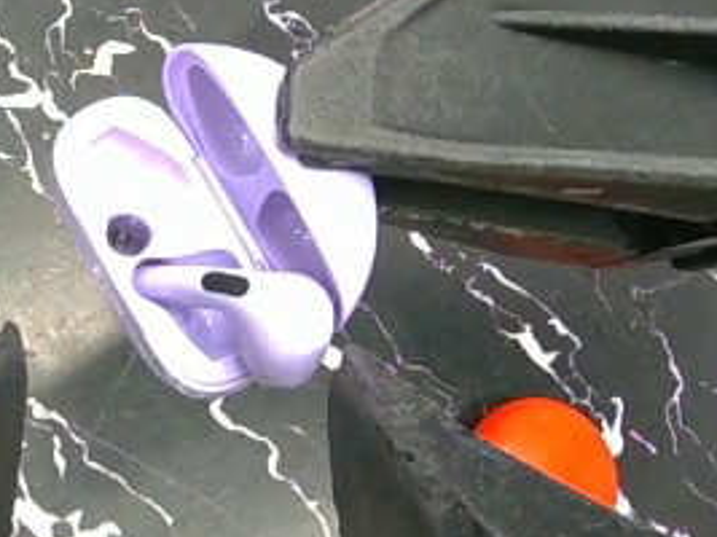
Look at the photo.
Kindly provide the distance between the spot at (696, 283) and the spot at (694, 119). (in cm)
24.3 centimeters

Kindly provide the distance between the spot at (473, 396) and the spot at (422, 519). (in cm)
26.4 centimeters

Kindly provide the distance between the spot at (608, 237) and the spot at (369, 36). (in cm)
6.6 centimeters

